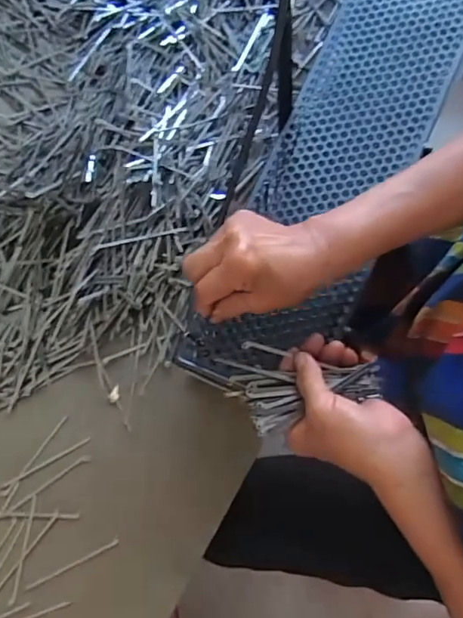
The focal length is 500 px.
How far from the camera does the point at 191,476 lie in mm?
563

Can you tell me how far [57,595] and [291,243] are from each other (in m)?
0.434

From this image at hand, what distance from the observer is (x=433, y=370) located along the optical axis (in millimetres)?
402

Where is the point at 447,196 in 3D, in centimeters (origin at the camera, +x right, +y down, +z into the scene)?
(16.7, -8.7, 40.1)

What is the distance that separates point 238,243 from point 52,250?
0.288 m

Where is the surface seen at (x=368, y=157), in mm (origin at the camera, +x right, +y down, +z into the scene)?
(140, -155, 528)

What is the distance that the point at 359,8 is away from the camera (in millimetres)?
569

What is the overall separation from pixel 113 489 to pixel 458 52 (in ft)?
1.952

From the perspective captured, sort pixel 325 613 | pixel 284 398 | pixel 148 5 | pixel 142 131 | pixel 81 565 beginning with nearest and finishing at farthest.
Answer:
pixel 284 398 → pixel 81 565 → pixel 142 131 → pixel 148 5 → pixel 325 613

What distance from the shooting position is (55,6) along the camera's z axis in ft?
2.164

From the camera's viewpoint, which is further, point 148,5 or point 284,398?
point 148,5

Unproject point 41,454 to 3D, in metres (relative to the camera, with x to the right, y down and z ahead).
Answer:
(-0.212, 0.162, 0.545)

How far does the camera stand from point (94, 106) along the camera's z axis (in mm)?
614

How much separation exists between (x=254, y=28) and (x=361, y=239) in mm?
395

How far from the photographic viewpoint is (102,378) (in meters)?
0.561

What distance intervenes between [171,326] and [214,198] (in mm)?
157

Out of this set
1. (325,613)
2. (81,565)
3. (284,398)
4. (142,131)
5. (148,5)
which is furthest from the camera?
(325,613)

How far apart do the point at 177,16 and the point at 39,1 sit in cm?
19.9

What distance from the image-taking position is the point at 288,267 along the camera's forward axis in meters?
0.396

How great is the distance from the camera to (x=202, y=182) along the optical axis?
0.576 meters

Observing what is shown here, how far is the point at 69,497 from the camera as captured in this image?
532 millimetres

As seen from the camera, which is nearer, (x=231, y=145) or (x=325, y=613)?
(x=231, y=145)

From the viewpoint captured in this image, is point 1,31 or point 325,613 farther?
point 325,613
